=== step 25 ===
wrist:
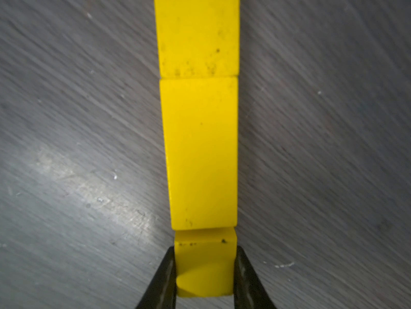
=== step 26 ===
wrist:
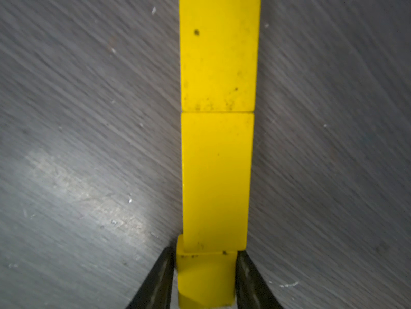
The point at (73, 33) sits 7.5 centimetres from the camera.
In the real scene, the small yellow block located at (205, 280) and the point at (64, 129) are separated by 9.4 centimetres, point to point.
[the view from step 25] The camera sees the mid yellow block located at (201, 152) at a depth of 7.1 centimetres.
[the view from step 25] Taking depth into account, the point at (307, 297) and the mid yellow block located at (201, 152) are 11.1 centimetres apart.
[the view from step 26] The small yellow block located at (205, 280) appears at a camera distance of 8.2 centimetres.
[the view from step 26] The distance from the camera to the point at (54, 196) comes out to 8.8 centimetres.
